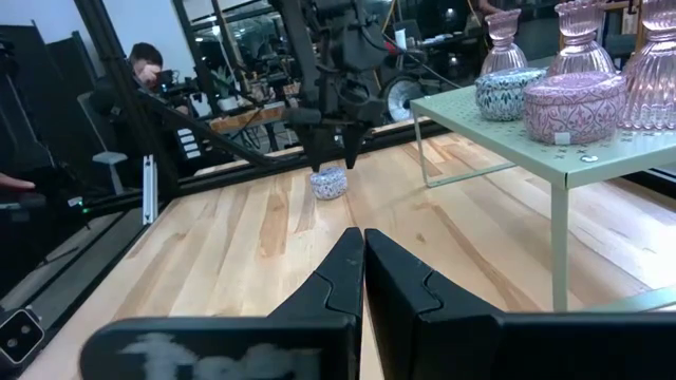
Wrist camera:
**What distance is point x=408, y=140 from the camera at in m? Roughly is fine.**
0.76 m

**Distance from camera to point x=420, y=225 minus distance to point x=583, y=260: what is it in m? Roughly is fine.**
0.12 m

**How far does the camera sit from point x=255, y=305 in m? Roughly is fine.**
0.37 m

**Distance from point x=420, y=225 to point x=583, y=260 in m? Roughly is fine.**
0.18 m

**Could you estimate how far point x=81, y=78 is from the camera in m? Roughly is fine.**
2.84 m

**How far apart are point x=196, y=201 and point x=255, y=305 in real space, point to point in m? Roughly is fine.**
0.41 m

**In three-dimensional space, how far apart are point x=81, y=78 and point x=408, y=140 in m? Roughly is fine.**
3.20 m

